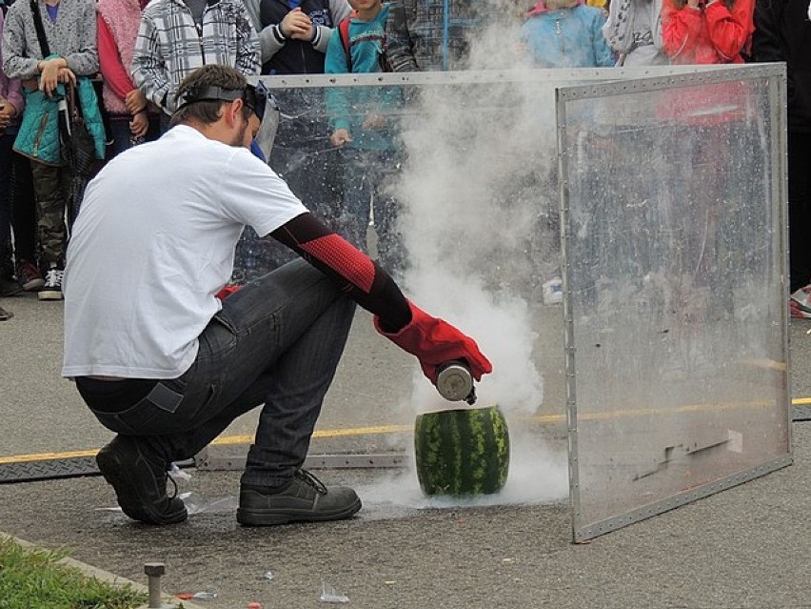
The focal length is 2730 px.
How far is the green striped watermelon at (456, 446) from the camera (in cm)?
899.6
